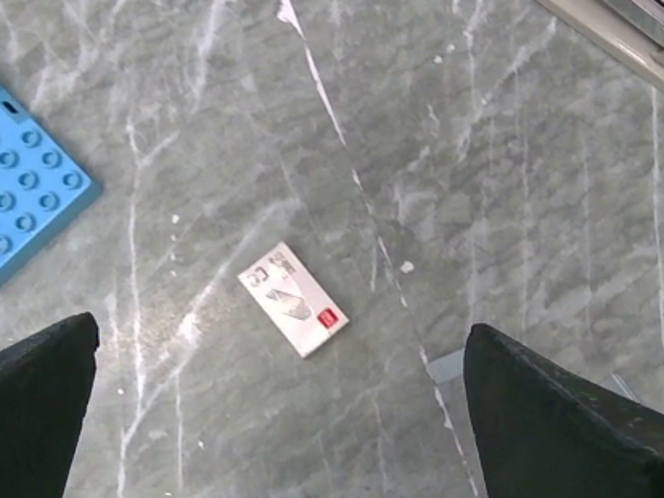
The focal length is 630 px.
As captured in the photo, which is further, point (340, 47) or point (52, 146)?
point (340, 47)

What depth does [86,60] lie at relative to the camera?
35.1 centimetres

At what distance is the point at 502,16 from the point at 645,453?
34.2 centimetres

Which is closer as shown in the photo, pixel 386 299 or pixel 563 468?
pixel 563 468

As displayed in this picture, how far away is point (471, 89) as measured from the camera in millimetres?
362

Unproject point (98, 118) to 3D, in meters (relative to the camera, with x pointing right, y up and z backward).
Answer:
(-0.130, 0.073, -0.346)

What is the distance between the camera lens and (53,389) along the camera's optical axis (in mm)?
121

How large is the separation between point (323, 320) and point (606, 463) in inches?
9.51

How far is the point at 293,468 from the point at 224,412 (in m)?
0.046

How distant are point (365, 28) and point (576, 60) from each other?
0.403 ft

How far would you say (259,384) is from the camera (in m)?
0.327

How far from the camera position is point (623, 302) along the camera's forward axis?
13.63 inches

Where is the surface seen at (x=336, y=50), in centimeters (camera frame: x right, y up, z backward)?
(0.2, 11.3, -36.1)

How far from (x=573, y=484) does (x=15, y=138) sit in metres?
0.319

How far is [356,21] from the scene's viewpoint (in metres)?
0.365

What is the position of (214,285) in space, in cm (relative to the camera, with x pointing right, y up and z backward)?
(-6.3, -1.9, -33.4)

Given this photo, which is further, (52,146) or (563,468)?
(52,146)

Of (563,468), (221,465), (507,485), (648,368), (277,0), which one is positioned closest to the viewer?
(563,468)

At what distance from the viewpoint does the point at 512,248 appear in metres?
0.348

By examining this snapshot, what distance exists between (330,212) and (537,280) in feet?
0.388

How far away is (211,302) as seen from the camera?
332 millimetres

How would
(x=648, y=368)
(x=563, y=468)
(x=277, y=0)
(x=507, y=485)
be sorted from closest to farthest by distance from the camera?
(x=563, y=468)
(x=507, y=485)
(x=648, y=368)
(x=277, y=0)

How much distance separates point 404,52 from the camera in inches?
14.32
